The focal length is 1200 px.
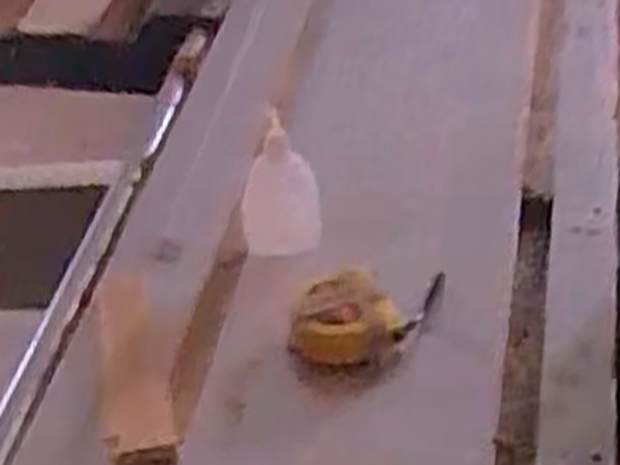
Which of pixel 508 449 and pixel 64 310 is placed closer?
pixel 508 449

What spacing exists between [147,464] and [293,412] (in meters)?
0.080

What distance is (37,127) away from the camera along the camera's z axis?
1.599 m

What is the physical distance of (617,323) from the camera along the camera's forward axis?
62.6cm

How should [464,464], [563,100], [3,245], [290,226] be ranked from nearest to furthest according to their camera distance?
[464,464] → [290,226] → [563,100] → [3,245]

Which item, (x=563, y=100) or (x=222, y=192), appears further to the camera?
(x=563, y=100)

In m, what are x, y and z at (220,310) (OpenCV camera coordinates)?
(-0.049, 0.043, 0.649)

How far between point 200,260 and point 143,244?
5.0 centimetres

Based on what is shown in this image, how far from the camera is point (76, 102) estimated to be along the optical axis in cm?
154.2

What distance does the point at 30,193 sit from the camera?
1658mm

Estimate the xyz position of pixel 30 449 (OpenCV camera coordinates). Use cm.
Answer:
(-14.1, 11.0, 59.5)

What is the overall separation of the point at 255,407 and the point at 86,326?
0.106m

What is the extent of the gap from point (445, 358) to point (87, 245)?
9.88 inches

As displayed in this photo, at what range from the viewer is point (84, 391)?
24.03 inches

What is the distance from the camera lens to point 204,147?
2.645 feet

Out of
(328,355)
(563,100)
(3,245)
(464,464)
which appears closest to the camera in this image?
(464,464)

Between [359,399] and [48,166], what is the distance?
3.641ft

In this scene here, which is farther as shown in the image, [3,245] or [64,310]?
[3,245]

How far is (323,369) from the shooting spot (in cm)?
63.2

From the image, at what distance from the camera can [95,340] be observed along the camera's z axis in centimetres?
63.7

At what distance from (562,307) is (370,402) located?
12.1 centimetres

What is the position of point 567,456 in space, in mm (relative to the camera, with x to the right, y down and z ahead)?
(126, 110, 592)

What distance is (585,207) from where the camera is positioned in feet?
2.429
